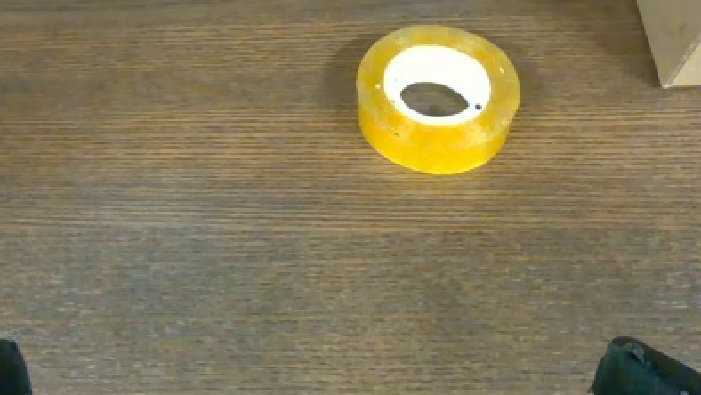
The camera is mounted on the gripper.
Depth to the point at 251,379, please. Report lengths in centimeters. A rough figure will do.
18
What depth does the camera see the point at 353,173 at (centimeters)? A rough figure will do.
21
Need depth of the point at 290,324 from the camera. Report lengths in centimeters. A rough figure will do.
19
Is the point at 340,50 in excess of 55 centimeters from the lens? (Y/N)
N
